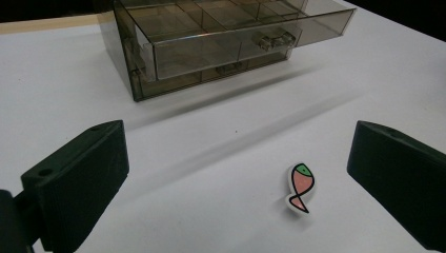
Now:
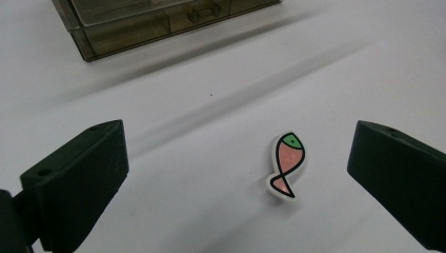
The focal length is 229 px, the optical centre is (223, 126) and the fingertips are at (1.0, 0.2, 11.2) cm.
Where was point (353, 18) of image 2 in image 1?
[347, 73]
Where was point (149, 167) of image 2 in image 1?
[190, 187]
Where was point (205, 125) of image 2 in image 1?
[232, 156]
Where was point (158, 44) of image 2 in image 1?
[191, 90]
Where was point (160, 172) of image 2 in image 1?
[199, 191]
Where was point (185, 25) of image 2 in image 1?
[212, 75]
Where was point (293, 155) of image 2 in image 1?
[305, 180]
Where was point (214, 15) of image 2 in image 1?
[236, 68]
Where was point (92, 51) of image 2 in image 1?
[141, 93]
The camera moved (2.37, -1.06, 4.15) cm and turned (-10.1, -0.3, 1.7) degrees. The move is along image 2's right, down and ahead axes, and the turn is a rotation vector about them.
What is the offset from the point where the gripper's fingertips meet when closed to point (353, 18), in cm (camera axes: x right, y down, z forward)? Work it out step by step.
Match in image 1: (347, 73)
Lens distortion: small
Corrected for the turn = (347, 73) rotated by (10.1, 0.3, -1.7) degrees = (354, 24)
Shift in y = 24 − 18 = 6 px, too small to triangulate
Estimated depth ≈ 27.4 cm
Right of the camera ≈ 15.8 cm
Down from the camera ≈ -13.1 cm
Offset = (right, down, depth) − fingertips = (15.8, -13.1, 27.4) − (1.0, 0.2, 11.2) = (14.8, -13.3, 16.2) cm
Between the fingers? no
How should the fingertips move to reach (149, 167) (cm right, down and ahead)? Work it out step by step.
Match in image 1: (190, 187)
Lens distortion: small
Corrected for the turn = (190, 187) rotated by (10.1, 0.3, -1.7) degrees = (193, 146)
Shift in x = 193 − 149 = 44 px
Pixels from centre = 193 − 223 = -30 px
Depth = (focal length × move right − pixels from centre × move ahead) / shift = (229 × 2.37 − (-30) × 4.15) / 44 = (542.73 − (-124.5)) / 44 = 667.23 / 44 = 15.2 cm
Right of the camera = (x − centre x) × depth / focal length = (149 − 223) × 15.2 / 229 = -4.9 cm
Down from the camera = (y − centre y) × depth / focal length = (167 − 126) × 15.2 / 229 = 2.7 cm
Offset = (right, down, depth) − fingertips = (-4.9, 2.7, 15.2) − (1.0, 0.2, 11.2) = (-5.9, 2.5, 4.0) cm
Between the fingers? no
